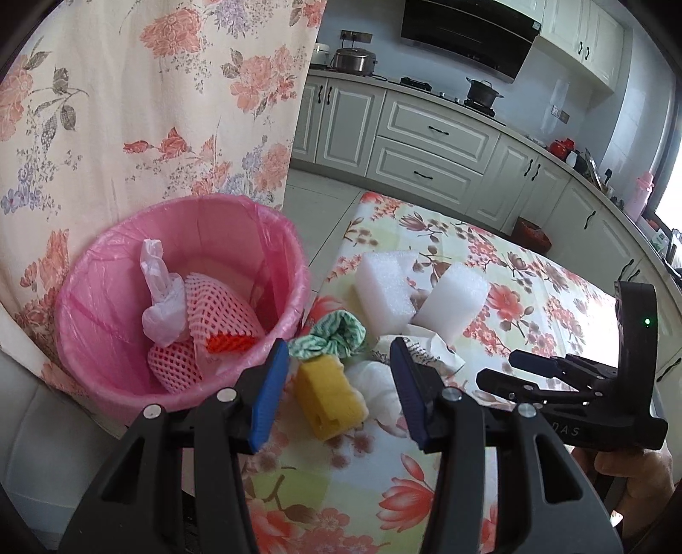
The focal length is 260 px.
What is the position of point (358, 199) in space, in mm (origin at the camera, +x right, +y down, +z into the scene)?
(128, -539, 1691)

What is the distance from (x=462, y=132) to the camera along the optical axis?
128.3 centimetres

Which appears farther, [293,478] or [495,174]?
[495,174]

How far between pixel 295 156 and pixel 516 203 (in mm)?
1604

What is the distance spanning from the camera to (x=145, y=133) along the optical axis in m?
0.214

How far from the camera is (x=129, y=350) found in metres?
0.236

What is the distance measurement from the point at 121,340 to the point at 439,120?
1718 millimetres

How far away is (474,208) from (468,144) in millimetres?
449

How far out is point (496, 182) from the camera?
1392 mm

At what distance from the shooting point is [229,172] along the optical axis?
0.408 meters

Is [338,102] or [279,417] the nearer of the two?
[279,417]

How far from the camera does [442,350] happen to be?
20.6 cm

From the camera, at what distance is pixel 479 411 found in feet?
0.211

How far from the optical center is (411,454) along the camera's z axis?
0.187m

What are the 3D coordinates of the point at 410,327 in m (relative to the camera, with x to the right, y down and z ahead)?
(0.065, 0.043, 0.233)

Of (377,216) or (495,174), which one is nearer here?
(377,216)

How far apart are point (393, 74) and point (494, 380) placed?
2172mm
